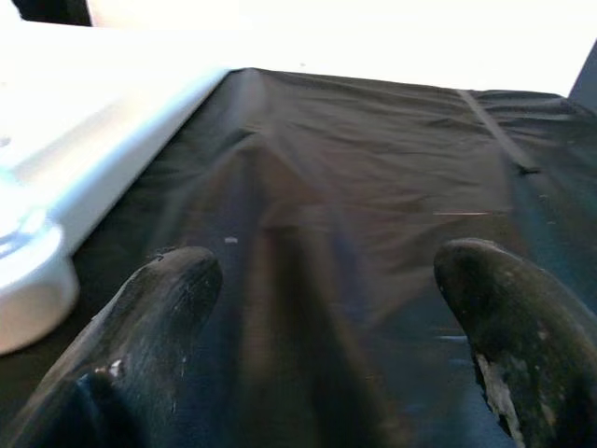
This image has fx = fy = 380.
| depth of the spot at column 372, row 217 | 25cm |
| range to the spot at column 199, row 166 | 28cm |
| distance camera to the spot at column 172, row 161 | 29cm |
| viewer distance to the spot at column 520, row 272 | 7cm |
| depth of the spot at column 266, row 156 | 30cm |
